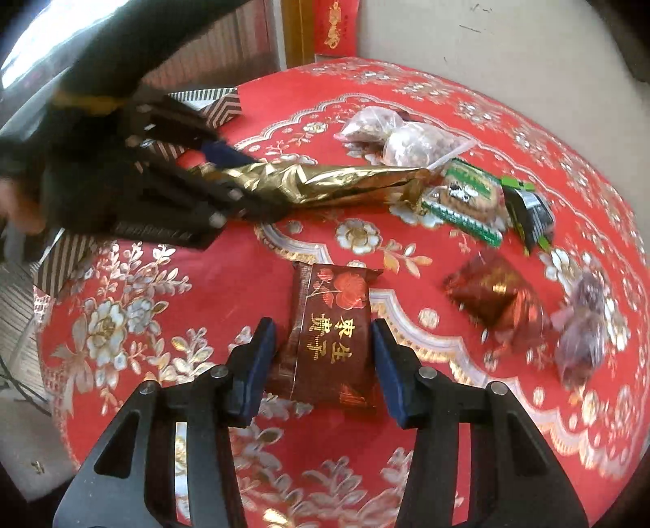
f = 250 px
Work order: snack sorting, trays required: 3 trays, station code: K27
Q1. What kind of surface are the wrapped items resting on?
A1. They are resting on a rounded table covered with a red floral-patterned cloth.

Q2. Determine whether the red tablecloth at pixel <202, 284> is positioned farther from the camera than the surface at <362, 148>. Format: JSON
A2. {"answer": false}

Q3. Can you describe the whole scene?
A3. Several small wrapped snacks lie scattered on a red floral tablecloth, with a dark red-brown packet between the two jaws of a gripper in the foreground. A second black gripper reaches in from the left, near a shiny gold wrapper. Pale flooring is visible beyond the table.

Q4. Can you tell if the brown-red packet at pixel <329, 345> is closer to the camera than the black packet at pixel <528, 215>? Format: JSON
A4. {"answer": true}

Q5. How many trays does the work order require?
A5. The work order requires 3 trays.

